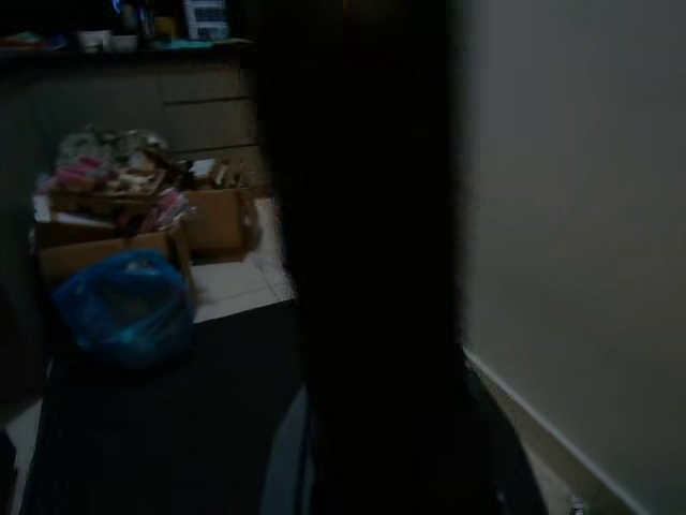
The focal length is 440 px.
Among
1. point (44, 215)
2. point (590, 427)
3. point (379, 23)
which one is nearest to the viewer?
point (379, 23)

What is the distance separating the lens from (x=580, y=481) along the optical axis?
34.48 inches

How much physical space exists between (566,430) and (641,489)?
153 millimetres

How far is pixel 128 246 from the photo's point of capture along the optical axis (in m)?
1.224

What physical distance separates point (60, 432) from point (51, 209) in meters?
0.595

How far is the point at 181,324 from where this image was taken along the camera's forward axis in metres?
1.214

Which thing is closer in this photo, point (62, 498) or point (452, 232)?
point (452, 232)

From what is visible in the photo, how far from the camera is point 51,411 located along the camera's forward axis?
107.4cm

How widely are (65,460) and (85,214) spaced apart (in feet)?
2.152

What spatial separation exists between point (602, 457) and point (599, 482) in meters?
0.051

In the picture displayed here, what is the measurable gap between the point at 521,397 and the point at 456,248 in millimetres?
1055

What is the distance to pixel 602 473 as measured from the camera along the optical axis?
832mm

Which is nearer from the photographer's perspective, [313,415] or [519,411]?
[313,415]

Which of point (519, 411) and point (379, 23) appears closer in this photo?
point (379, 23)

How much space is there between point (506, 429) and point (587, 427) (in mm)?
947

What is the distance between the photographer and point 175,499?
884 mm

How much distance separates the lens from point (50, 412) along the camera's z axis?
1070 millimetres

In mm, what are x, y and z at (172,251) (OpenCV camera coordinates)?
(-509, -8, 1280)

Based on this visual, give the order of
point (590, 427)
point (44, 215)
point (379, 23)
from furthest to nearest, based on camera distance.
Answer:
point (44, 215) > point (590, 427) > point (379, 23)

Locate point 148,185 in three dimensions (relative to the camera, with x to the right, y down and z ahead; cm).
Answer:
(-61.3, -21.5, 135.5)

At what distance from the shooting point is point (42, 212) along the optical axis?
3.899ft

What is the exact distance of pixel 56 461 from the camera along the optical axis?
955mm

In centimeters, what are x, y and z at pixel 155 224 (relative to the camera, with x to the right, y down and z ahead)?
(-56.7, -8.9, 130.3)
